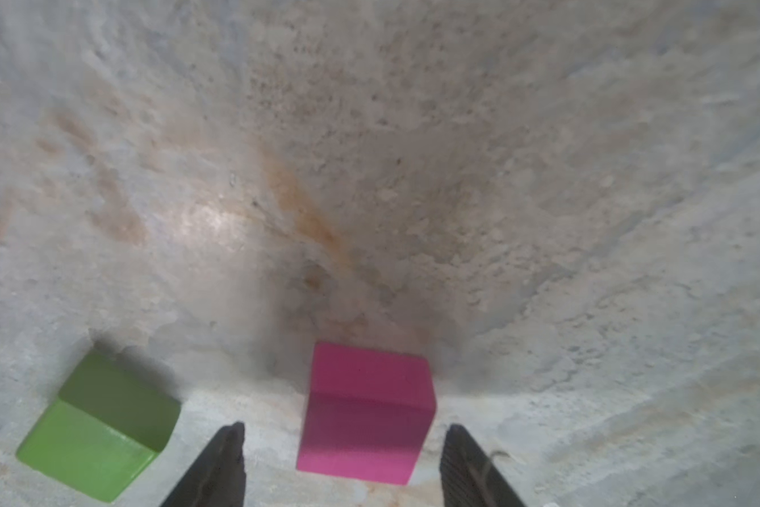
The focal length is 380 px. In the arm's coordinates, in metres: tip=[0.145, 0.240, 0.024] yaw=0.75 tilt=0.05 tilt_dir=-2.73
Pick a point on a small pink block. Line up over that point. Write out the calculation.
Small pink block: at (367, 412)
Spot straight below the gripper: (344, 436)
Error right in the picture ≈ 0.005 m
Error up in the picture ≈ 0.009 m
Picture right, in the arm's axes = (cos(yaw), sin(yaw)) = (cos(0.75), sin(0.75)) = (0.732, 0.682)
Picture up, in the arm's axes = (-sin(yaw), cos(yaw)) = (-0.682, 0.732)
Move = error right × picture right + error up × picture up = 0.005 × (0.732, 0.682) + 0.009 × (-0.682, 0.732) = (-0.002, 0.010) m
New position = tip + move = (0.145, 0.240) + (-0.002, 0.010) = (0.143, 0.250) m
Distance to move = √((-0.002)² + 0.010²) = 0.010 m
Lined up already (within 0.02 m)? 0.010 < 0.02, so yes
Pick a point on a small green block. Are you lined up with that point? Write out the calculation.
Small green block: at (100, 428)
Spot straight below the gripper: (344, 436)
Error right in the picture ≈ -0.062 m
Error up in the picture ≈ -0.001 m
Picture right, in the arm's axes = (cos(yaw), sin(yaw)) = (cos(0.75), sin(0.75)) = (0.732, 0.682)
Picture up, in the arm's axes = (-sin(yaw), cos(yaw)) = (-0.682, 0.732)
Move = error right × picture right + error up × picture up = -0.062 × (0.732, 0.682) + (-0.001) × (-0.682, 0.732) = (-0.045, -0.043) m
New position = tip + move = (0.145, 0.240) + (-0.045, -0.043) = (0.100, 0.197) m
Distance to move = √((-0.045)² + (-0.043)²) = 0.062 m
Lined up (within 0.02 m)? 0.062 ≥ 0.02, so no
